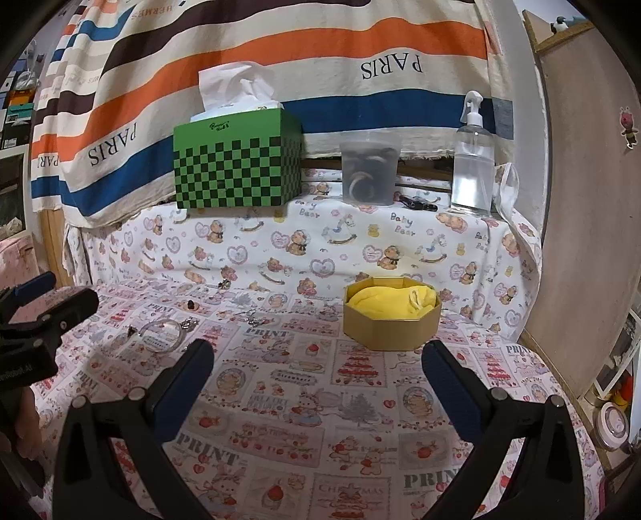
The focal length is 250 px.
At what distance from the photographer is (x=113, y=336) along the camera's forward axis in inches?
9.22

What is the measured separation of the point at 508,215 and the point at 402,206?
0.168m

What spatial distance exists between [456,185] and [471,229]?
3.42 inches

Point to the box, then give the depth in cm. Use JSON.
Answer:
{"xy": [392, 321], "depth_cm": 23.7}

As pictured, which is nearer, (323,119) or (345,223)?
(345,223)

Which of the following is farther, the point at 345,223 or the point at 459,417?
the point at 345,223

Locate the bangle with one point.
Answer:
(162, 332)

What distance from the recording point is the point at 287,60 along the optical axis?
0.294m

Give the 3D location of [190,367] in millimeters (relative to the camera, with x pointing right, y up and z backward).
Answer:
(-48, -37, -78)

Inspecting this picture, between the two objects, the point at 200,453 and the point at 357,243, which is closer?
the point at 200,453

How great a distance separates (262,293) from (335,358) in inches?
6.76

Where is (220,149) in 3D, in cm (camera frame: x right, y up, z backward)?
(-13.0, 16.0, -27.9)

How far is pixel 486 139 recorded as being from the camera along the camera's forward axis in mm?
270

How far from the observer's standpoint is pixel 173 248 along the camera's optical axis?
1.221 ft

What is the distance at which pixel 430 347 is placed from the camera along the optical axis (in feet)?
0.296

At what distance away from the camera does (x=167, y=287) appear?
1.235 feet

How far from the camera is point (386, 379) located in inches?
8.33

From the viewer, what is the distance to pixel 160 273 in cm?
40.4

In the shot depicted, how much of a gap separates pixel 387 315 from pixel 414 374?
9.4 cm

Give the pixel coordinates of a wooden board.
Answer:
(593, 200)
